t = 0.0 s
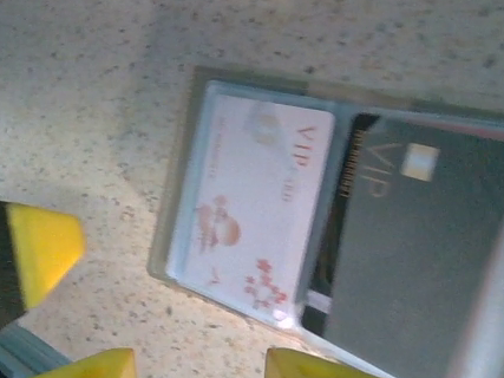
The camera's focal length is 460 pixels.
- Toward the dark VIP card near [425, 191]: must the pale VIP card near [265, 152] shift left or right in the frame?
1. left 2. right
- 2
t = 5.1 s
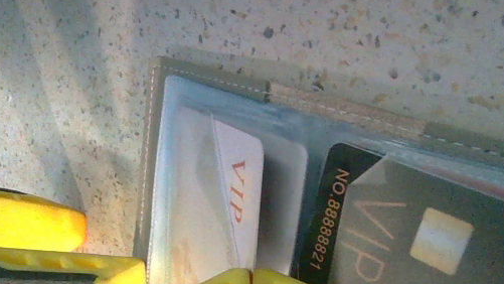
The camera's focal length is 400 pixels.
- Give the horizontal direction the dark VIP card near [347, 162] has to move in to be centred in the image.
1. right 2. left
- 2
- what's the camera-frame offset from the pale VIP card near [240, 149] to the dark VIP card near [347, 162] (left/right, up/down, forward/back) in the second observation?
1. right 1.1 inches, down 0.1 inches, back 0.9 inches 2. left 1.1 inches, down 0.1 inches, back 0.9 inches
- 1
